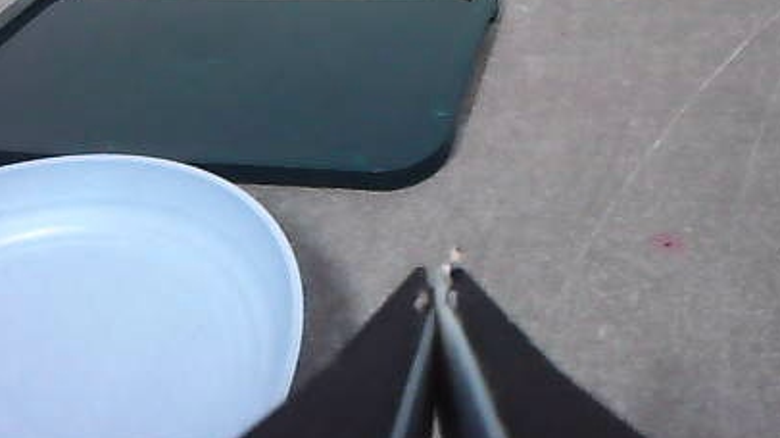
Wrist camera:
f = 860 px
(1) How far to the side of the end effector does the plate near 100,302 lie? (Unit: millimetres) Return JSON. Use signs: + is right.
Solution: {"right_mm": -115}
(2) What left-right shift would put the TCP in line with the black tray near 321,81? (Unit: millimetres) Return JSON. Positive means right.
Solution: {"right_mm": -52}
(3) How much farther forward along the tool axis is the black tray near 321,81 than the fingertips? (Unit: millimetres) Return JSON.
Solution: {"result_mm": 261}
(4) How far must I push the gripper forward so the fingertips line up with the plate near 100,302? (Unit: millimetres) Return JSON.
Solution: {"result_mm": 150}
